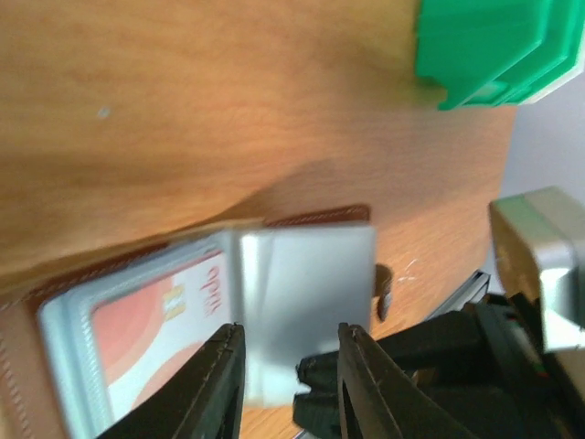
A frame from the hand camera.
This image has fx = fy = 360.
### I'm trying to figure out if pixel column 139, row 307 or pixel column 351, row 165 is closer to the camera. Which?
A. pixel column 351, row 165
B. pixel column 139, row 307
B.

### I'm trying to figure out if pixel column 64, row 95 or pixel column 541, row 366 is closer to the camera. Which?
A. pixel column 64, row 95
B. pixel column 541, row 366
A.

### I'm trying to figure out if pixel column 58, row 336 or pixel column 436, row 187 is closer to the camera. Which?
A. pixel column 58, row 336
B. pixel column 436, row 187
A.

### please estimate depth for pixel column 22, row 405
A. 11 cm
B. 23 cm
A.

### In three-dimensional space, how far apart are pixel column 351, row 165 and pixel column 58, row 336?
A. 33 cm
B. 9 cm
C. 18 cm
D. 61 cm
C.

